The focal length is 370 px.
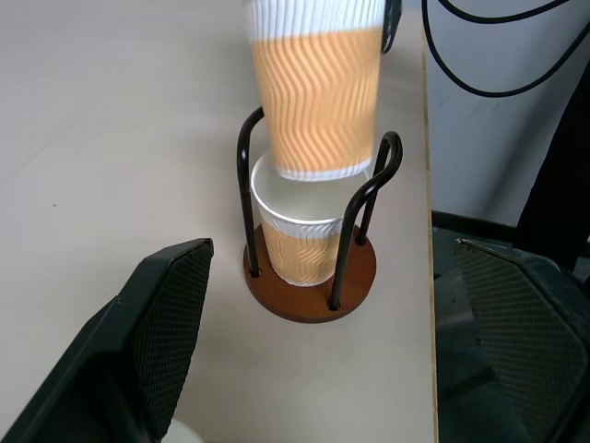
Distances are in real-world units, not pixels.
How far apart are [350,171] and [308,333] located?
0.13 metres

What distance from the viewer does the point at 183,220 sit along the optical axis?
0.31 meters

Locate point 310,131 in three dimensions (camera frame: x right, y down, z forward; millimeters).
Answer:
(7, -43, 170)

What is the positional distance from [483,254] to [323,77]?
0.334 feet

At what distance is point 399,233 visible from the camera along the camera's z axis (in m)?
0.31

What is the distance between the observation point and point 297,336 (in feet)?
0.83

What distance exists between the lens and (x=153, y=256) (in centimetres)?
8.2

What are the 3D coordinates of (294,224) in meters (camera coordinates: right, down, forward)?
(0.000, 0.001, 0.199)

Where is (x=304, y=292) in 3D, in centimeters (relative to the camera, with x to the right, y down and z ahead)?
(0.8, 5.0, 26.5)

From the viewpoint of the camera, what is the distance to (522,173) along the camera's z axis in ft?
3.10

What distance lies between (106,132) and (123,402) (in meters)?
0.39

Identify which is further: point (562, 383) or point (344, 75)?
point (344, 75)

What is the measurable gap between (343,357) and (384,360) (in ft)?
0.09

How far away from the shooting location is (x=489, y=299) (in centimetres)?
8.7

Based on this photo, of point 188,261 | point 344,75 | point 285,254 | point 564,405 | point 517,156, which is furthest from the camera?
point 517,156

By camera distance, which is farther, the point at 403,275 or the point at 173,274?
the point at 403,275

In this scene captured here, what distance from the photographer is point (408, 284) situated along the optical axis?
280 millimetres

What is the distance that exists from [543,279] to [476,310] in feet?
0.08

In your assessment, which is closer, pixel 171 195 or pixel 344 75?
pixel 344 75

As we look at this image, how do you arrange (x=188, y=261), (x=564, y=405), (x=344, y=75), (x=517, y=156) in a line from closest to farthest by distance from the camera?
(x=564, y=405)
(x=188, y=261)
(x=344, y=75)
(x=517, y=156)

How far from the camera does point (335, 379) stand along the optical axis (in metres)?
0.24

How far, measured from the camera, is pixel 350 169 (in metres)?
0.18

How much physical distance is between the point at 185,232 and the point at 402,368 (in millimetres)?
197
